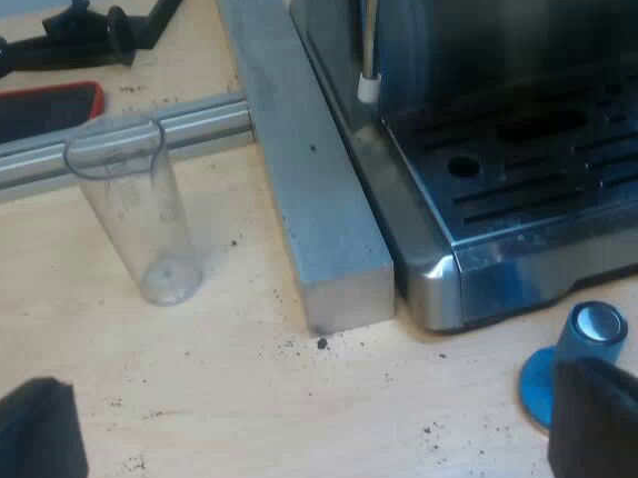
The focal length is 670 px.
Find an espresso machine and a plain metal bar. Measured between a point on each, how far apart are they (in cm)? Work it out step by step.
Espresso machine: pixel (505, 232), depth ≈ 35.4 cm
Plain metal bar: pixel (311, 178), depth ≈ 39.9 cm
Difference across the image ≈ 10.6 cm
Depth difference = 39.9 − 35.4 = 4.5 cm
Distance = √(difference across the image² + depth difference²) = √(10.6² + 4.5²) = 11.5 cm
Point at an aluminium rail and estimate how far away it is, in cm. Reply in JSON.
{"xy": [15, 166], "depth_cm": 48.3}
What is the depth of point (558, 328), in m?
0.369
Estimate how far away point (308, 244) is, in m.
0.367
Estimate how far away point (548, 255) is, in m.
0.350
